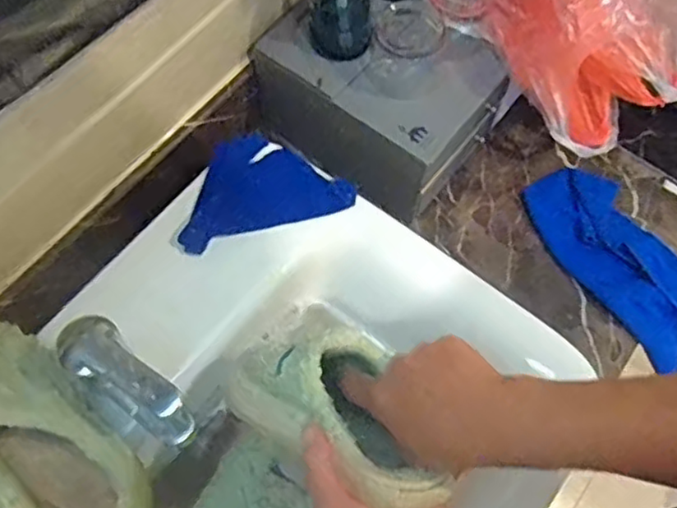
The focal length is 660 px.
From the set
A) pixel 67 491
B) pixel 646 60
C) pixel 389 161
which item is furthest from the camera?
pixel 389 161

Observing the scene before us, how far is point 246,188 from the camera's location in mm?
636

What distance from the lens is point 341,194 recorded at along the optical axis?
25.04 inches

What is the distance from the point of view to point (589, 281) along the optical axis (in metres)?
0.705

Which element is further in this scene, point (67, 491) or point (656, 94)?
point (656, 94)

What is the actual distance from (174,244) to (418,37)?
0.305 m

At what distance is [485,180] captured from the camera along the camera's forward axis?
763mm

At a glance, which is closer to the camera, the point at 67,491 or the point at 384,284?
the point at 67,491

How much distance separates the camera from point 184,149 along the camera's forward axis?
67.3 centimetres

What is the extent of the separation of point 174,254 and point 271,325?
0.121m

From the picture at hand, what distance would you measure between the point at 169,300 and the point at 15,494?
0.199 metres

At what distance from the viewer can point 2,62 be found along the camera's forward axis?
0.404 metres

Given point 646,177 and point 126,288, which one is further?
point 646,177

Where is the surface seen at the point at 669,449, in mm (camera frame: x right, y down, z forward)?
(173, 102, 343)

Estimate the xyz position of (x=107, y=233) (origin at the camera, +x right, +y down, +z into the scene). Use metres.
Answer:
(-0.228, -0.020, 0.652)

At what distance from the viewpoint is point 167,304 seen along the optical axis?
0.606m

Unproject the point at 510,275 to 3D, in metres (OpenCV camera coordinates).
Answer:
(0.187, 0.024, 0.712)

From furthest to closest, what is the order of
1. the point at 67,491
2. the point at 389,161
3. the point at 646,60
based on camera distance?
1. the point at 389,161
2. the point at 646,60
3. the point at 67,491

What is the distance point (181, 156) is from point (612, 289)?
0.473 m

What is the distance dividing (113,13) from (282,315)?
32.3cm

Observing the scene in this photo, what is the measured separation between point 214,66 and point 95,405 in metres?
0.339

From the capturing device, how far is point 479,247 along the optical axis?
2.381ft

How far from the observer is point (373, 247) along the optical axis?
63.5 centimetres
